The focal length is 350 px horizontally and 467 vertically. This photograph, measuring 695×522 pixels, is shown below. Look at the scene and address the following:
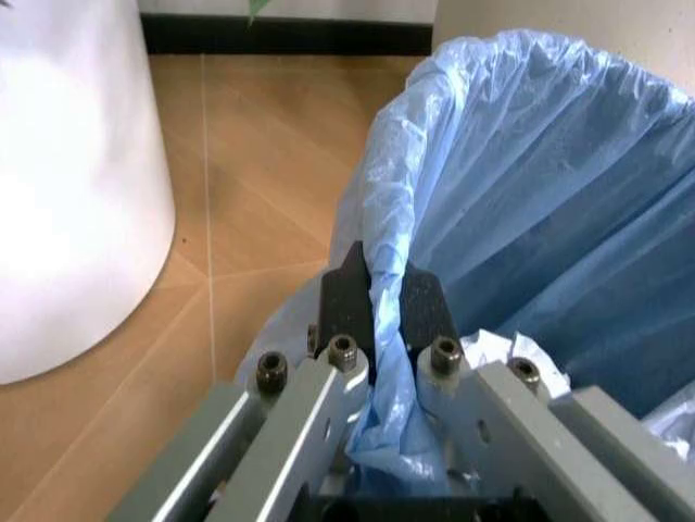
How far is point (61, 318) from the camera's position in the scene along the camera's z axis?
0.37 m

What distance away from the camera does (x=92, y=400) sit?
15.91 inches

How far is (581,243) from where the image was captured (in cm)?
20.8

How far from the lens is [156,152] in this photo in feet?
1.43

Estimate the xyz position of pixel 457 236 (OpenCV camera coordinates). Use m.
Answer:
(0.065, -0.011, 0.205)

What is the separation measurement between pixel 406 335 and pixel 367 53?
84.7 cm

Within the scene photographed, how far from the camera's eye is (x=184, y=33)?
712mm

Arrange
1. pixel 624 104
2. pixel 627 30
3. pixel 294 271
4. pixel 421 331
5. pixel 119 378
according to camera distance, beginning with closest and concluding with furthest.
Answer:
pixel 421 331 → pixel 624 104 → pixel 627 30 → pixel 119 378 → pixel 294 271

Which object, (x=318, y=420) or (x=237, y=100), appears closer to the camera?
(x=318, y=420)

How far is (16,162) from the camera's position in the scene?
0.27 m

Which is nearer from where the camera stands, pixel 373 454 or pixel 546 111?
pixel 373 454

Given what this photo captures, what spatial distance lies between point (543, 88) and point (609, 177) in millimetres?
60

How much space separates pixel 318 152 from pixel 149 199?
320mm

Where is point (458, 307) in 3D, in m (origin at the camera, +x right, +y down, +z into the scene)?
(0.077, 0.023, 0.238)

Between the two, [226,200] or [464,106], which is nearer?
[464,106]

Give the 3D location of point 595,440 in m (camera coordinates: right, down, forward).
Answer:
(0.050, 0.027, 0.070)

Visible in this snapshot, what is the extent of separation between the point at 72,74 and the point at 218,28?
1.691 ft

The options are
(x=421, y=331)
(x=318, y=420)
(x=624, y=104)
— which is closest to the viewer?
(x=318, y=420)

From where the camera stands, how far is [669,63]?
1.156ft

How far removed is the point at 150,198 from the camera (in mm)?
425

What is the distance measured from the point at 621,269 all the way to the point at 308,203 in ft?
1.52

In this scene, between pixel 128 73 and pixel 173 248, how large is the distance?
21.7cm

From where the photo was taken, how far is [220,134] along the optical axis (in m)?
0.64
